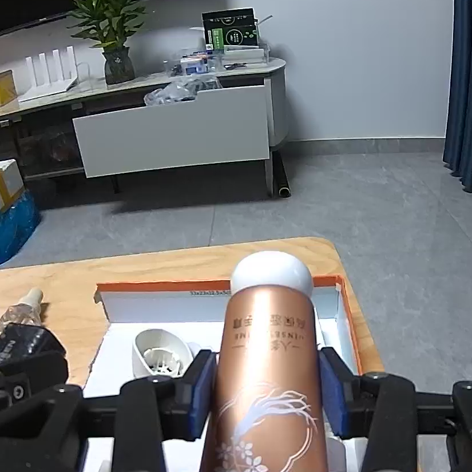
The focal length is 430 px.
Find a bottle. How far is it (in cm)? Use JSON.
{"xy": [268, 372], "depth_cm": 11.6}
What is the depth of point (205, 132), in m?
1.205
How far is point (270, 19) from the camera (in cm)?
139.5
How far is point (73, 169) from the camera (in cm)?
135.8
